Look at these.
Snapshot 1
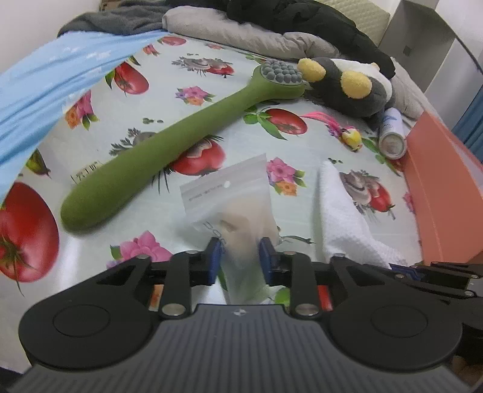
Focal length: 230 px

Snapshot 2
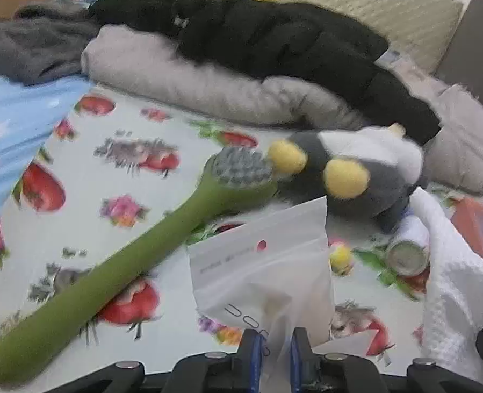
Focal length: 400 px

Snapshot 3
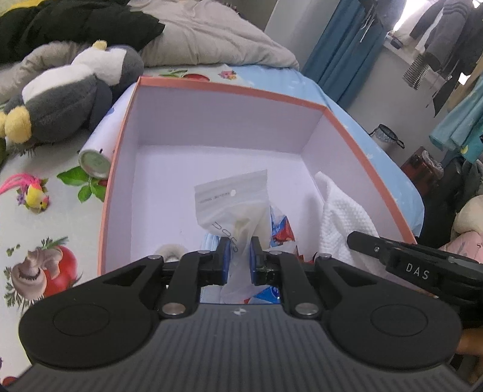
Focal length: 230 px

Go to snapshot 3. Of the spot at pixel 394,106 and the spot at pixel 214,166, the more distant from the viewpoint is the spot at pixel 394,106.
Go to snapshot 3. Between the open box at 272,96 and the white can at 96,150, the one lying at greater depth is the open box.
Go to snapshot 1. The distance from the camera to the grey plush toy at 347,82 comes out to 32.3 centimeters.
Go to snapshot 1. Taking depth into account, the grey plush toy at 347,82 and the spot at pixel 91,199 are 39.5 centimeters apart.
